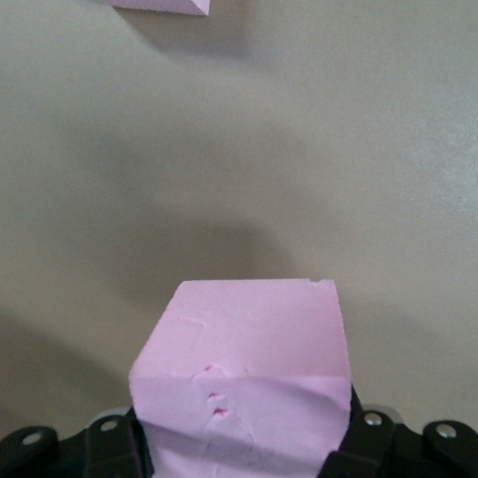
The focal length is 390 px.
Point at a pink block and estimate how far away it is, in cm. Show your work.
Position in the image: (240, 377)
Edge pixels: (129, 378), (350, 378)
Span in the image = 350 - 129 = 221 px
Real span ≈ 6.2 cm
Distance = focal length · real span / span in the image = 390 · 6.2 / 221 = 10.9 cm
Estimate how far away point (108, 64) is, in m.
0.229
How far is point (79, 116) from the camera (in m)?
0.239
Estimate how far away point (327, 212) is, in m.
0.231
